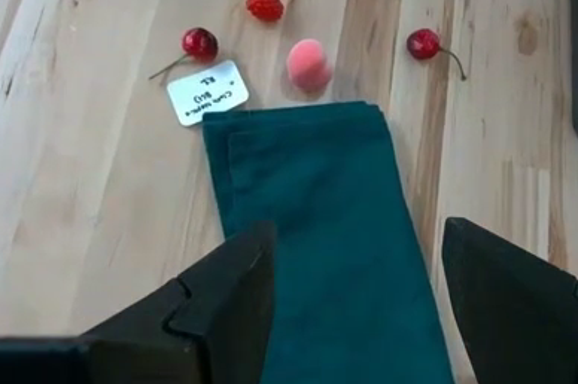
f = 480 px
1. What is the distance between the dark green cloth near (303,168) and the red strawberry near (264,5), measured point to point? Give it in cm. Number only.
12.2
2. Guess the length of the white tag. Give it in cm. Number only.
5.0
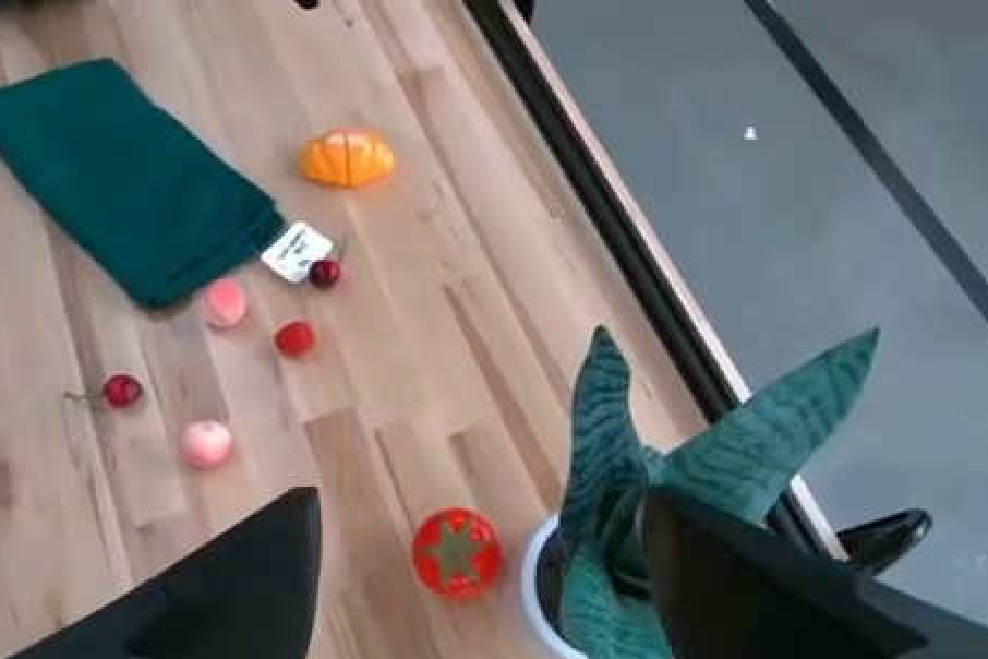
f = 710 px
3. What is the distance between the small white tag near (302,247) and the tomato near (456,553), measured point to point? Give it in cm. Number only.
26.5
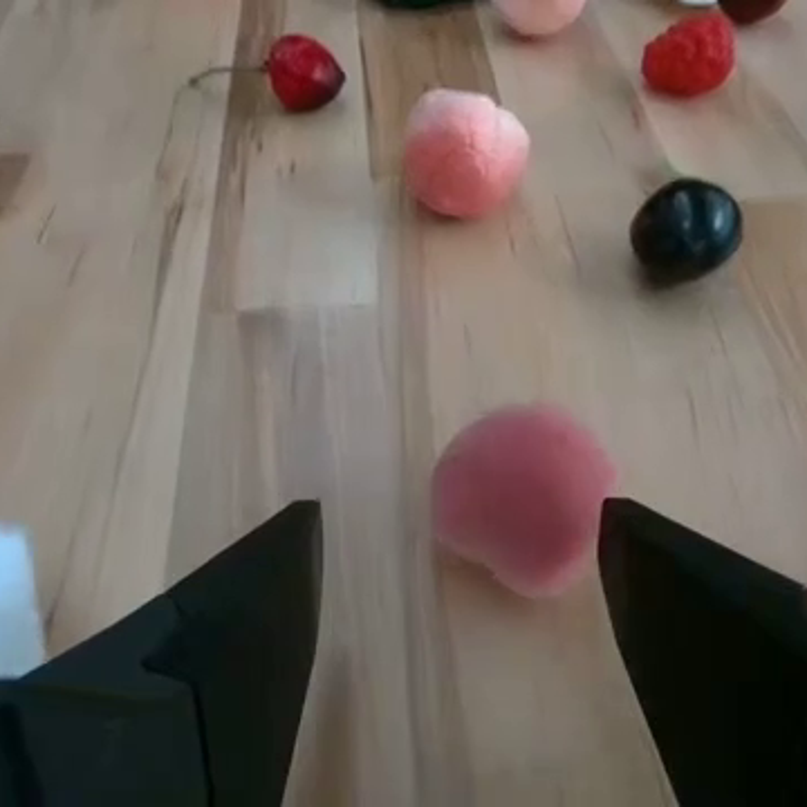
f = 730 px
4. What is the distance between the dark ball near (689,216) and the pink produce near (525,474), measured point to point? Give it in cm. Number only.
8.6
